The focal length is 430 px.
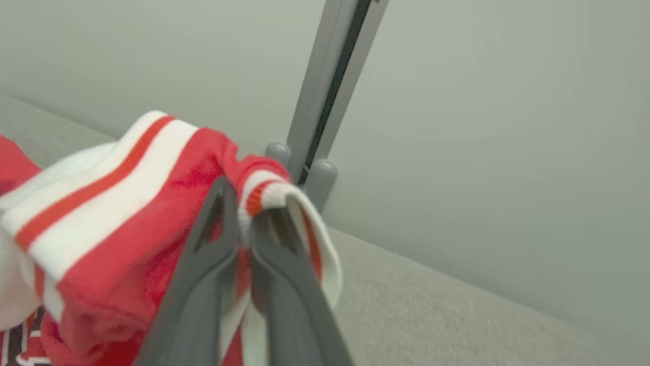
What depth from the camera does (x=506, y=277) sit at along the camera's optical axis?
640mm

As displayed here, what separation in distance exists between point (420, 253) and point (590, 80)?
307mm

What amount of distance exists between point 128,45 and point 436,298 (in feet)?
1.750

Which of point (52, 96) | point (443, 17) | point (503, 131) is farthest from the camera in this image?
point (52, 96)

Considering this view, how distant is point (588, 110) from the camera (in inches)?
19.35

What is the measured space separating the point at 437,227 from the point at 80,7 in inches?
24.05

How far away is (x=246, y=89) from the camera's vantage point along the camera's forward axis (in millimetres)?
577

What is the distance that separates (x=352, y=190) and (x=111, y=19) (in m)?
0.433

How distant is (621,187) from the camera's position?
529 mm

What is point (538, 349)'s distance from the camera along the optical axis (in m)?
0.316

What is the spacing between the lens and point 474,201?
1.926 feet

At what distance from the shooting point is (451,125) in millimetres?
537

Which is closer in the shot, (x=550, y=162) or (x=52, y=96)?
(x=550, y=162)

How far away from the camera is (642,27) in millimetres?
438

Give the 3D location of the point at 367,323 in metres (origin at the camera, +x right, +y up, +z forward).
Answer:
(0.026, -0.089, 0.280)

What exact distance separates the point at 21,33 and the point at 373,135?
60.1cm

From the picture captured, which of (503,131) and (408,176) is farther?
(408,176)

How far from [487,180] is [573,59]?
166mm

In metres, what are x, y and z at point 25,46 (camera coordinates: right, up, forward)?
(-0.507, 0.234, 0.628)

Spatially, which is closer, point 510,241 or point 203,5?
point 203,5

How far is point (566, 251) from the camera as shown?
59.1cm

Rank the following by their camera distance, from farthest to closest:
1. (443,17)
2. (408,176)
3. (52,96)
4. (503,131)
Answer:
(52,96) > (408,176) > (503,131) > (443,17)

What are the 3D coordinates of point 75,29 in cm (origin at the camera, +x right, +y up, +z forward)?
(-38.4, 23.8, 58.5)
